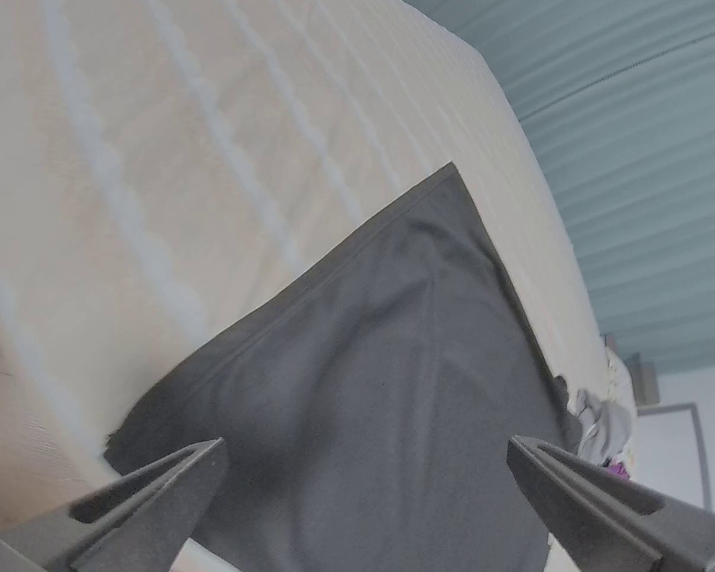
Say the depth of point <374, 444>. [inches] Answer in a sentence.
As far as I can tell, point <374, 444> is 7.5 inches from the camera.
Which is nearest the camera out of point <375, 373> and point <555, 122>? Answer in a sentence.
Of the two, point <375, 373> and point <555, 122>, the one nearest the camera is point <375, 373>.
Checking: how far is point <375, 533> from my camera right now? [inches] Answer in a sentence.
Seen from the camera, point <375, 533> lies at a depth of 6.5 inches.
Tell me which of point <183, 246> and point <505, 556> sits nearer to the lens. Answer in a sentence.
Looking at point <183, 246> and point <505, 556>, the camera sits closer to point <183, 246>.
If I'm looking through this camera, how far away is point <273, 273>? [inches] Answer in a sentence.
Point <273, 273> has a depth from the camera of 7.2 inches.
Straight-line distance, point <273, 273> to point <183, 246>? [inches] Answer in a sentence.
A string stretched from point <273, 273> to point <183, 246> would measure 2.1 inches.
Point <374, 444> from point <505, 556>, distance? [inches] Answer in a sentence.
The straight-line distance between point <374, 444> and point <505, 556> is 11.0 inches.
